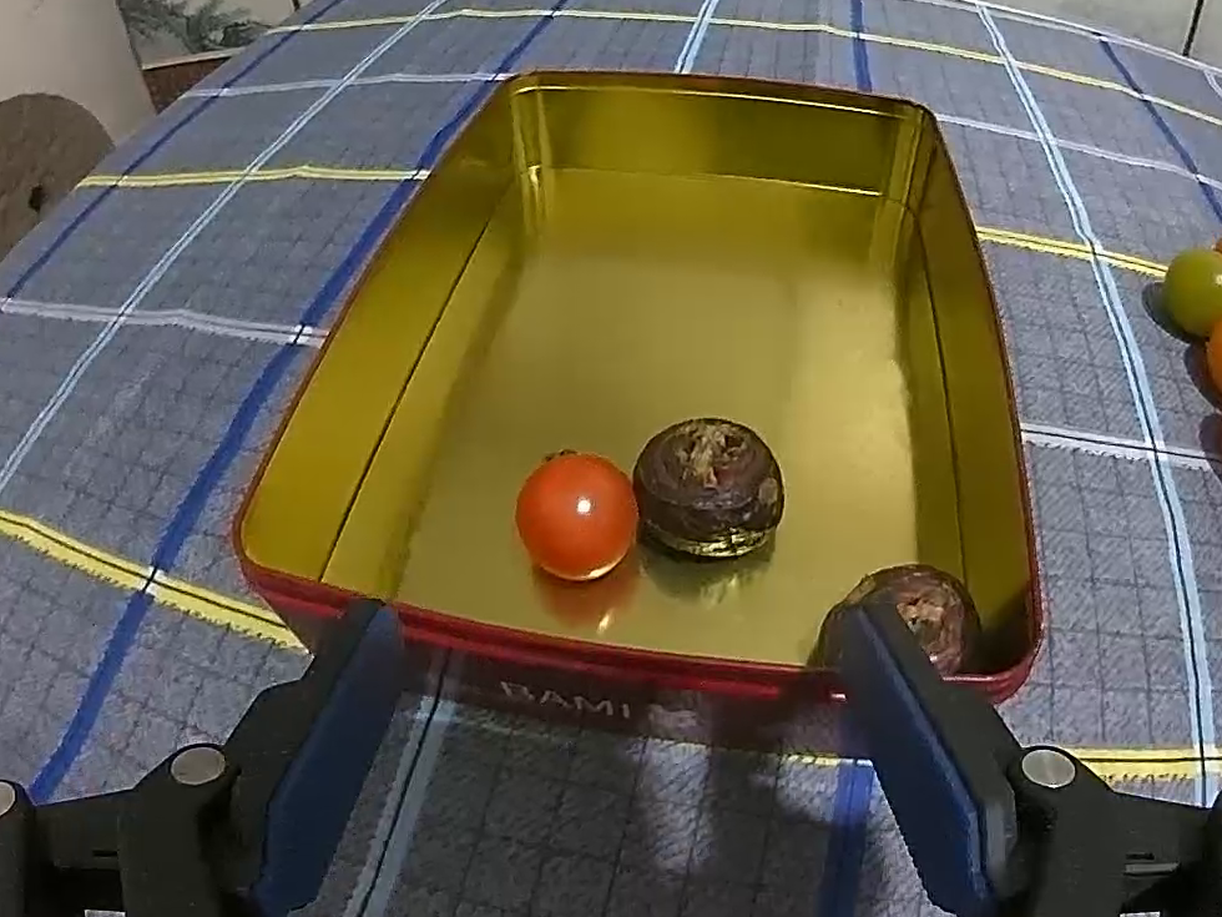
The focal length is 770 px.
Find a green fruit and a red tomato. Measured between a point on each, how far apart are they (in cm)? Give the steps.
Green fruit: at (1201, 287), depth ≈ 23.3 cm
Red tomato: at (577, 507), depth ≈ 18.3 cm
Difference across the image ≈ 24.8 cm
Depth difference = 23.3 - 18.3 = 5.0 cm
Distance = √(difference across the image² + depth difference²) = √(24.8² + 5.0²) = 25.3 cm
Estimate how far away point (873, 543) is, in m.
0.202
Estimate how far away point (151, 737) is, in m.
0.168
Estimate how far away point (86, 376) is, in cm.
26.4
